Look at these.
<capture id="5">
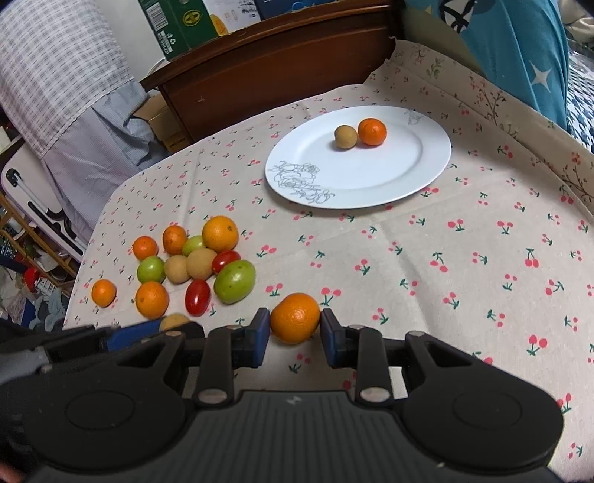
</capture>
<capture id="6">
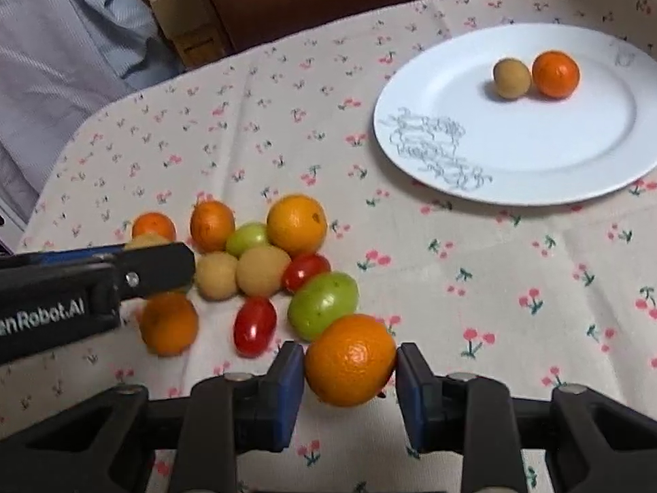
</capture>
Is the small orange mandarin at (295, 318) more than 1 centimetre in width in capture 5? yes
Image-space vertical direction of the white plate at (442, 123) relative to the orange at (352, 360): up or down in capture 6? up
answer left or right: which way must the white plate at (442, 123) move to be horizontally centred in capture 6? left
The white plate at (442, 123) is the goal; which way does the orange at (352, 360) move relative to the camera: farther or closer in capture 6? farther
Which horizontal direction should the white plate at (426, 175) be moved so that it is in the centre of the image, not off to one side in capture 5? left
